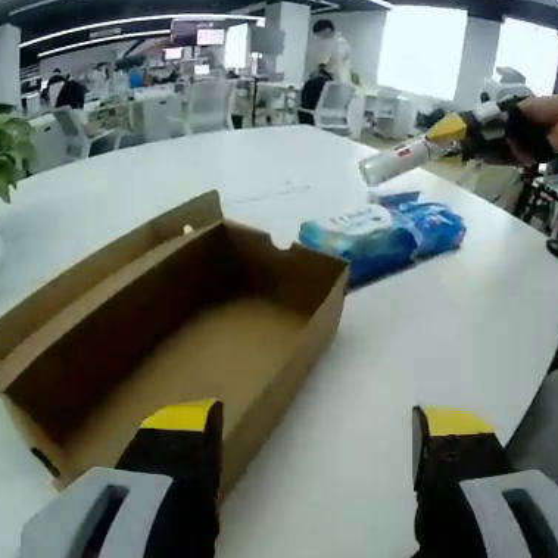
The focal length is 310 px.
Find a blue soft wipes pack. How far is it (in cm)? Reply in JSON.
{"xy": [382, 239], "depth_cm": 40.3}
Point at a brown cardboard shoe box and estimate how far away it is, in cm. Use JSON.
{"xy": [189, 309], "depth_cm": 32.6}
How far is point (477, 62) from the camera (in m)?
3.624
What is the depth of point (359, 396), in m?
0.275
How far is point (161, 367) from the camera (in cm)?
27.1
